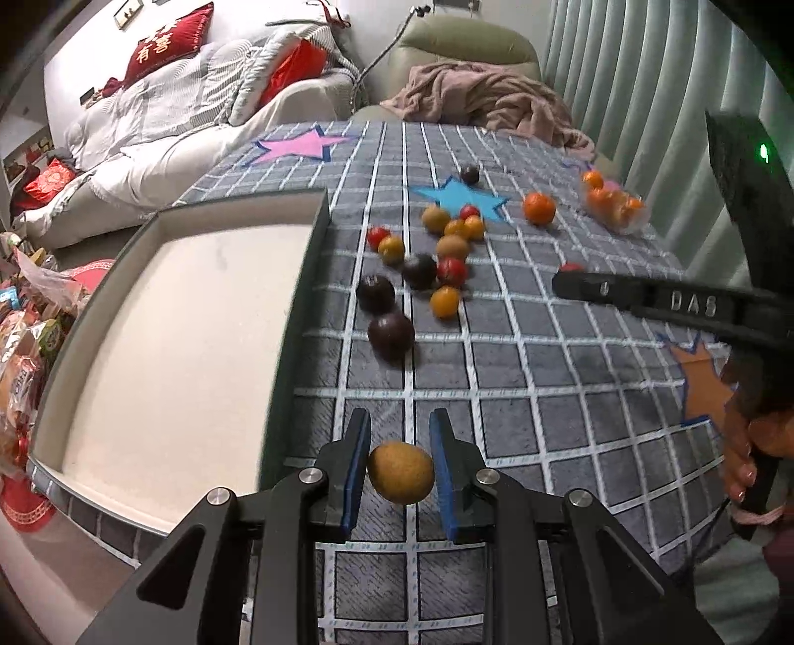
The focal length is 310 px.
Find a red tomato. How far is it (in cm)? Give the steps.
Position in the image: (453, 272)
Edge pixels: (437, 268), (467, 274)
Apparent span = sqrt((467 - 437)^2 + (274 - 268)^2) = 31 px
Physical span: about 2.3 cm
Depth = focal length * physical span / apparent span = 310 * 2.3 / 31 = 23.0 cm
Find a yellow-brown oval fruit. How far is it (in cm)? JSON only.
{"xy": [398, 467], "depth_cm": 10.0}
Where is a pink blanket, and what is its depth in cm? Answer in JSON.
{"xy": [492, 97], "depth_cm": 74.2}
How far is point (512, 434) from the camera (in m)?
0.16
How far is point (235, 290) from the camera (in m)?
0.21
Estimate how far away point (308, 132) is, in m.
0.49
